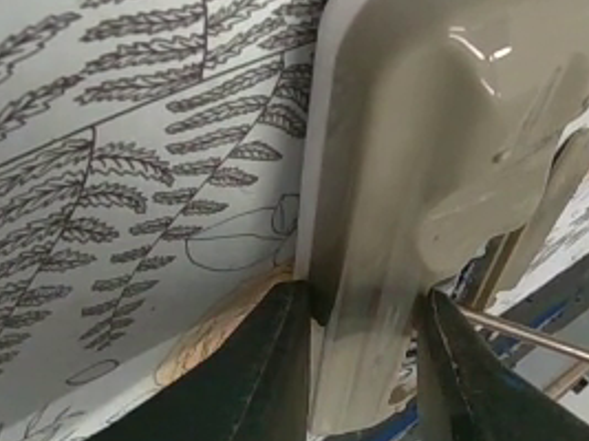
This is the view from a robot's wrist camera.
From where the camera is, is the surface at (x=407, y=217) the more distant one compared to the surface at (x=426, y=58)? Yes.
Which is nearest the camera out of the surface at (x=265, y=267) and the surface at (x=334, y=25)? surface at (x=334, y=25)
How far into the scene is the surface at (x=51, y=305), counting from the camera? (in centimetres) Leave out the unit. 11.1
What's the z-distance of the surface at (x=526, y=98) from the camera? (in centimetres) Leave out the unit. 11.1
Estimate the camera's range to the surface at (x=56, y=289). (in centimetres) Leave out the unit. 10.9
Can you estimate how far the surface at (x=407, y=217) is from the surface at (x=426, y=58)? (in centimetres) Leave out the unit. 2.9
